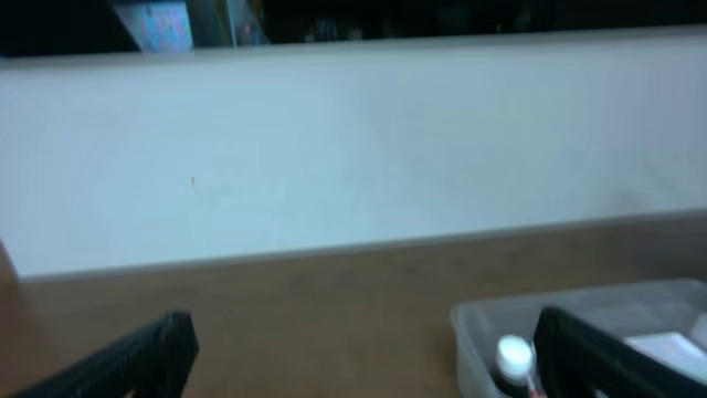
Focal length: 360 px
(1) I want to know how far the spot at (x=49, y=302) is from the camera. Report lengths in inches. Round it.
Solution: 24 in
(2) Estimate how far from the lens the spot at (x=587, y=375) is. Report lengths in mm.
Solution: 74 mm
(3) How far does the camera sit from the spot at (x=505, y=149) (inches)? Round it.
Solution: 27 in
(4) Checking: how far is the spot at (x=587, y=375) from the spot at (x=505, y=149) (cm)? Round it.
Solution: 66 cm
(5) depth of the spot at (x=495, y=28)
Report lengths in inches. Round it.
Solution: 25 in
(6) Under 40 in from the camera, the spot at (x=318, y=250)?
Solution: yes
